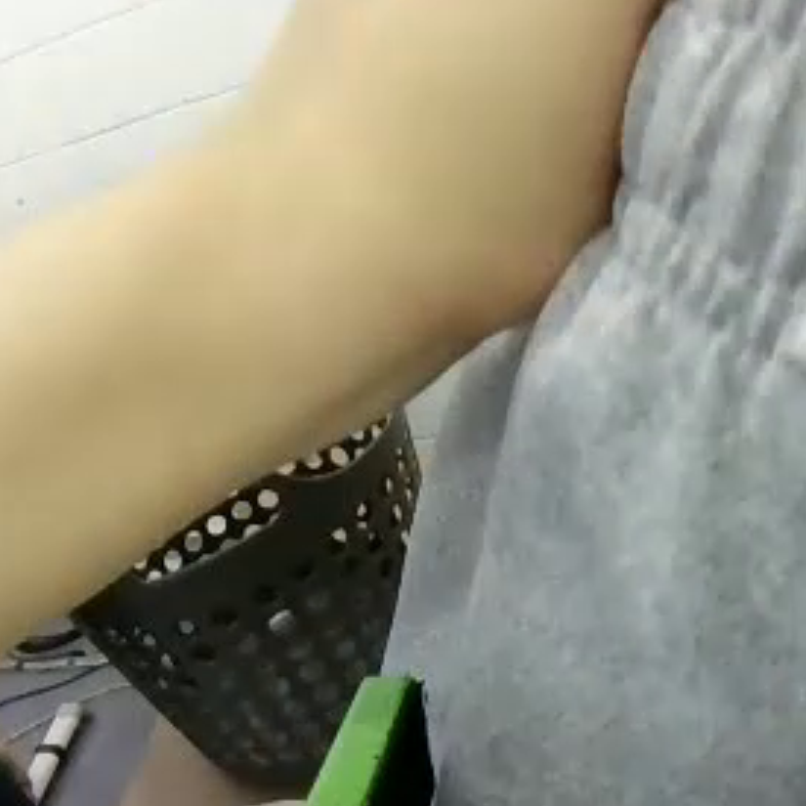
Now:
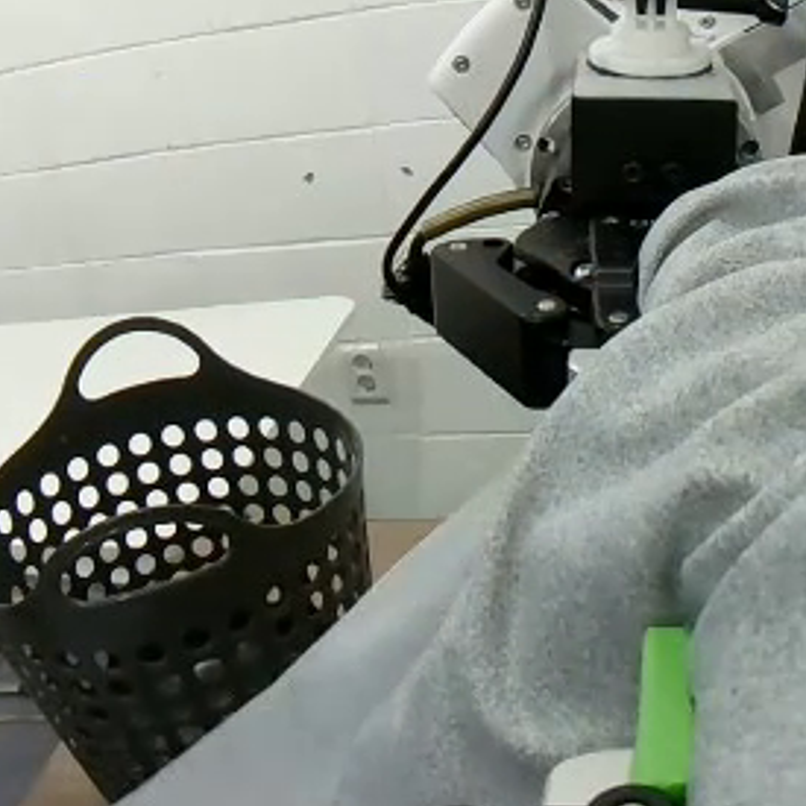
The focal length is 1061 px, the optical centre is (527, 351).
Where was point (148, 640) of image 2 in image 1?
[220, 603]
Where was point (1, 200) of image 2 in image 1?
[32, 183]
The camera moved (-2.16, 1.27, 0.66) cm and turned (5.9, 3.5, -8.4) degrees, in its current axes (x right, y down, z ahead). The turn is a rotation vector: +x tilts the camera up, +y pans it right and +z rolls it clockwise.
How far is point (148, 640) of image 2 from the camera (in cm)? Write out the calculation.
Same point in image 1: (220, 603)
Lens distortion: too large to triangulate
Estimated depth ~ 45.3 cm
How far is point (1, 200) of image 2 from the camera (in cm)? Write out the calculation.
Same point in image 1: (32, 183)
Lens distortion: too large to triangulate
Estimated depth ~ 190.0 cm
